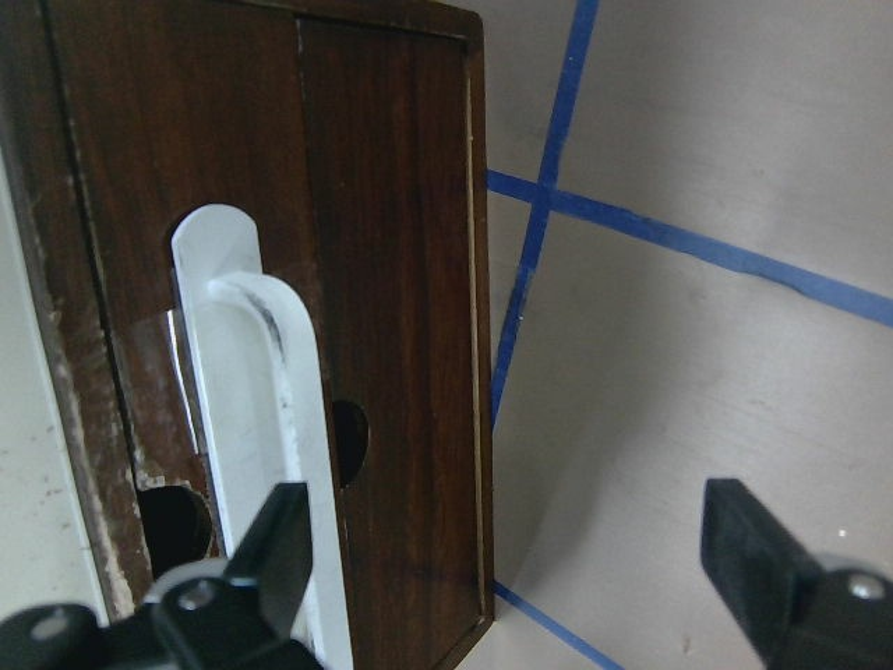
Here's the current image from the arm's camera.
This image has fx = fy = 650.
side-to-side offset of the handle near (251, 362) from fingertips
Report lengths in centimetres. 8 cm left
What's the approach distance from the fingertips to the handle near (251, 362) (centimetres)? 5 cm
